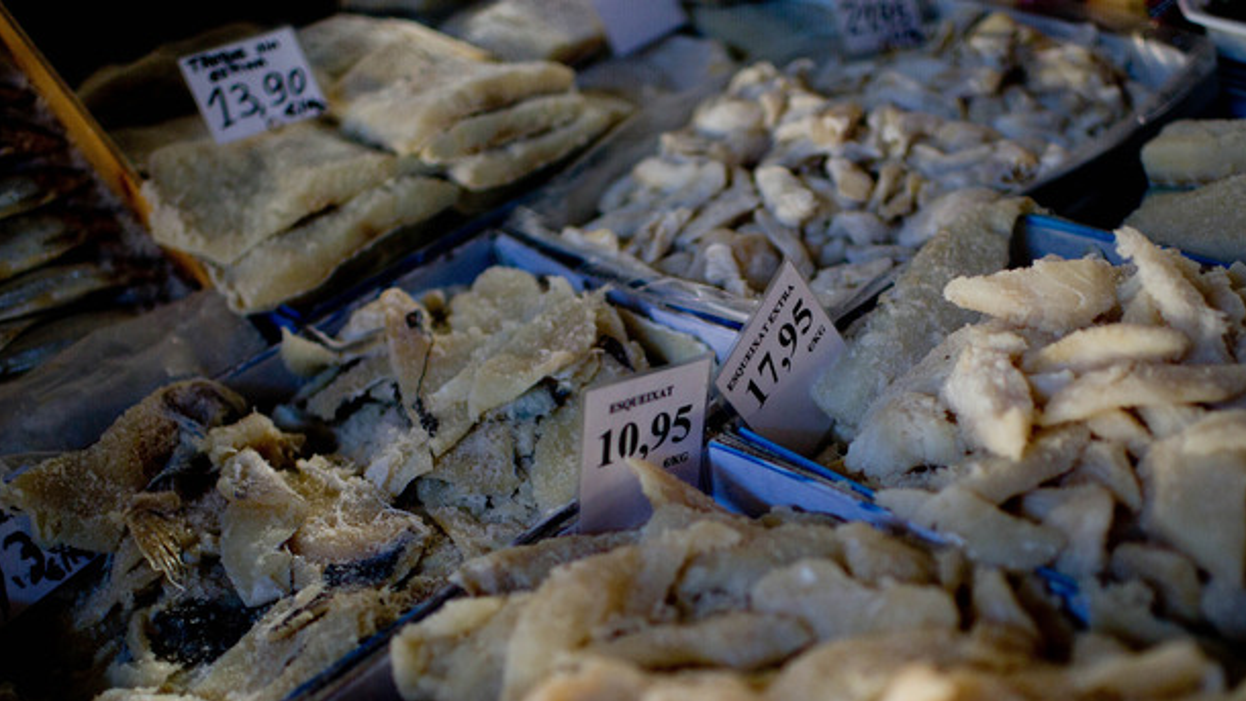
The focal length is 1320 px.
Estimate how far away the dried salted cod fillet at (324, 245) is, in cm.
90.1
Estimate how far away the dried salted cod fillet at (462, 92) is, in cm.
98.2
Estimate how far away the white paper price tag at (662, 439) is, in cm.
68.9
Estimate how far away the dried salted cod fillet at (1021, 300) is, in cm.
68.4
